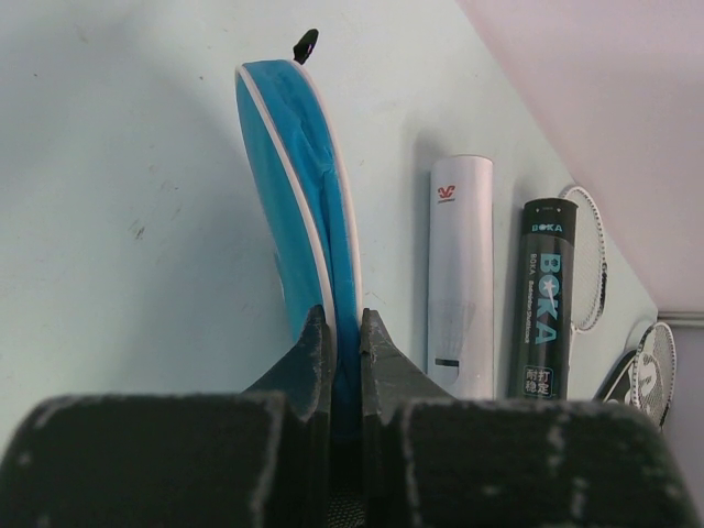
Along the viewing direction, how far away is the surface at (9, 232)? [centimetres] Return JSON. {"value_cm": 24.3}
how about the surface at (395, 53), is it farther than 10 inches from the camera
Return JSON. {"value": true}
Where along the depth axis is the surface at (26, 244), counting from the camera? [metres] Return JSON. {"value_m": 0.248}
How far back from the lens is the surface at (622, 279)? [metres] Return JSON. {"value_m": 0.811}
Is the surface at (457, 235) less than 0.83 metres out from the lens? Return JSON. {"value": true}
